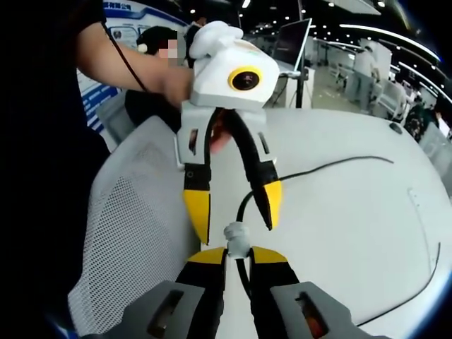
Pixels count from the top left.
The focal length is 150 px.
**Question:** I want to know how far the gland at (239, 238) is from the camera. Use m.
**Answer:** Looks like 0.112 m.

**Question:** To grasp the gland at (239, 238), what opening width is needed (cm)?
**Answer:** That'd be about 1.8 cm.

